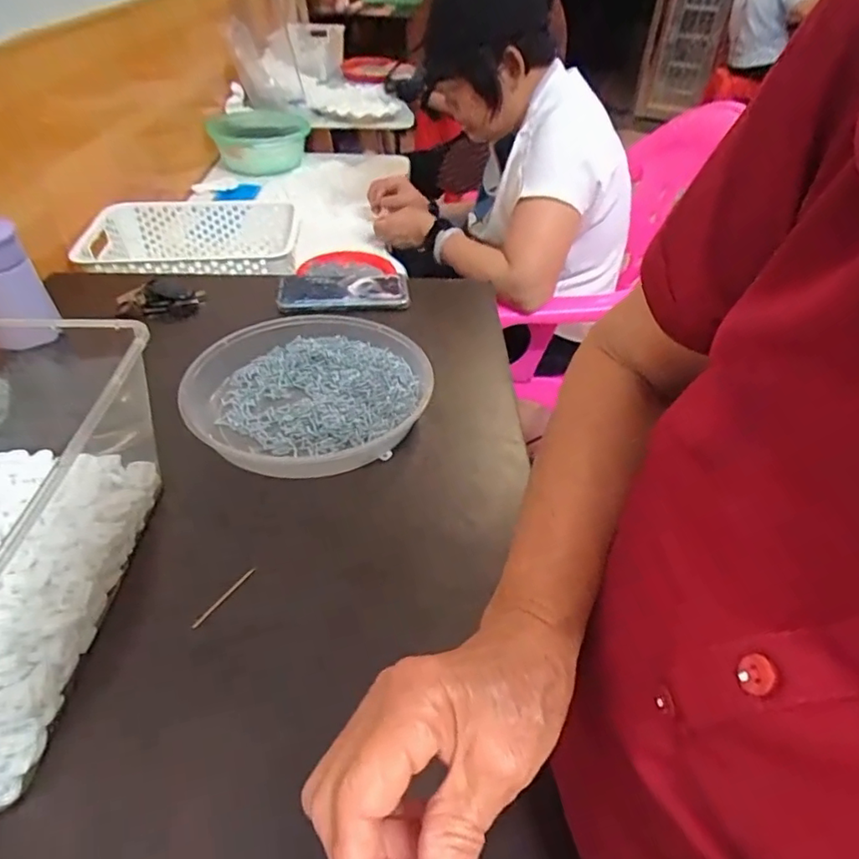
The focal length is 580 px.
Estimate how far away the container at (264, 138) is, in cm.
143.9
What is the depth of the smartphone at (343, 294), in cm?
73.9
